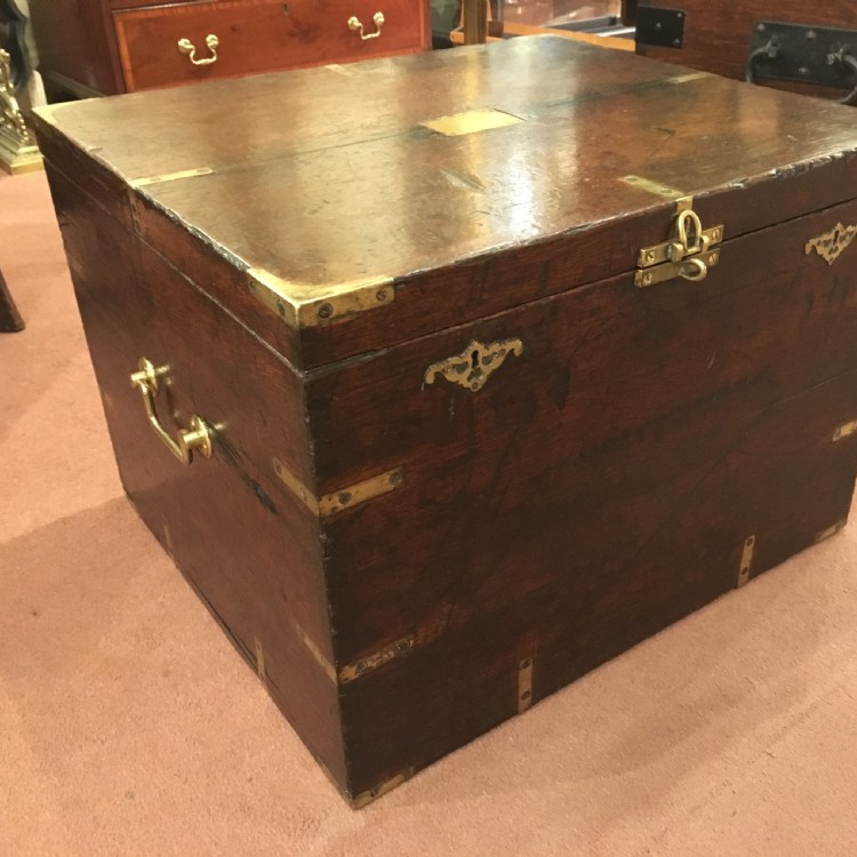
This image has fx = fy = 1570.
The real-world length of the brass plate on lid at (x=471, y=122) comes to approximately 0.09 metres.
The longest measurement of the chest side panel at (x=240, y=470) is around 0.59 metres.
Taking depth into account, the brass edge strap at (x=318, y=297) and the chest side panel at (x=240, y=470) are 0.23 metres apart.
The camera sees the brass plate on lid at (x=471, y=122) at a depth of 1.46 metres.
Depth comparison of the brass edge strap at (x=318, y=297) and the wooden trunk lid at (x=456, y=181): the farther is the wooden trunk lid.
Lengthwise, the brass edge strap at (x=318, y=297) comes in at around 0.10 metres.
